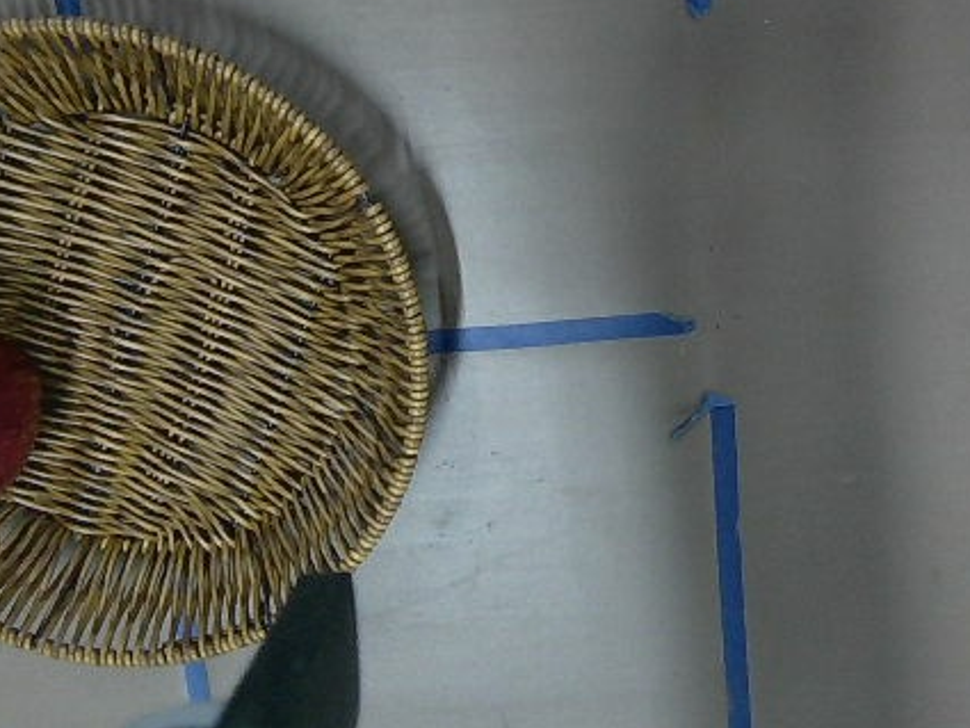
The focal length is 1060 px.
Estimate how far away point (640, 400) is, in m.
0.43
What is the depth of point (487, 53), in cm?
39.9
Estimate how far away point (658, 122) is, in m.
0.40
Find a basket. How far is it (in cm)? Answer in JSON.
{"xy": [85, 185], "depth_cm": 40.6}
